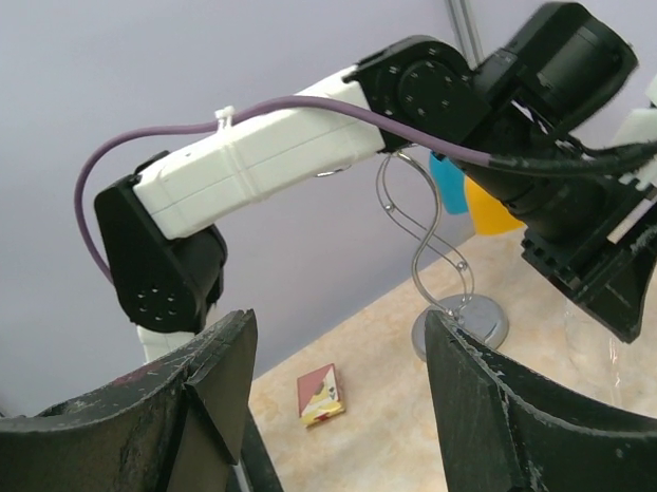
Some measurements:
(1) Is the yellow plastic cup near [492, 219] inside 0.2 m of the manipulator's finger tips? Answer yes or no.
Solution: no
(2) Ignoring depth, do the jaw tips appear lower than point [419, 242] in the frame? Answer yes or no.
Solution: yes
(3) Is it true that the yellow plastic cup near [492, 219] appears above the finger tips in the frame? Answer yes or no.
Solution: yes
